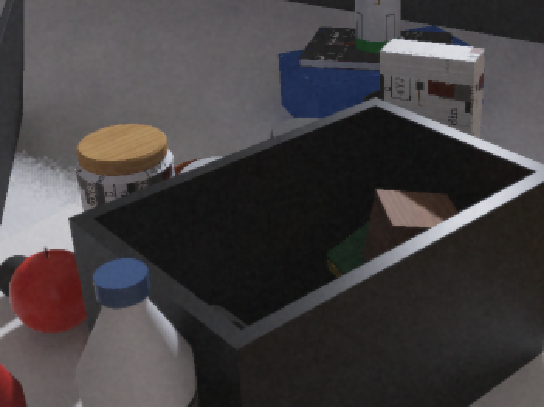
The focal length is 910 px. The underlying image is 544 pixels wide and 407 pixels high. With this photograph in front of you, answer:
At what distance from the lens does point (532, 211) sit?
662 millimetres

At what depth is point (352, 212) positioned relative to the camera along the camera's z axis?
82.6 cm

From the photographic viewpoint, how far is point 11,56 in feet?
3.419

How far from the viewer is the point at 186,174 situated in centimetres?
70.2

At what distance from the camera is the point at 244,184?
2.397 feet

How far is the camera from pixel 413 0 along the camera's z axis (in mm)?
1489

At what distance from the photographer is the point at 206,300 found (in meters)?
0.752

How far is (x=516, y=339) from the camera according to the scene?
28.16 inches

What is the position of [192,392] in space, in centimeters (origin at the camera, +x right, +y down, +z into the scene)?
(-4.6, 11.1, 54.9)

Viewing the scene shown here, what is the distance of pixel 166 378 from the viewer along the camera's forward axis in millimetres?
526
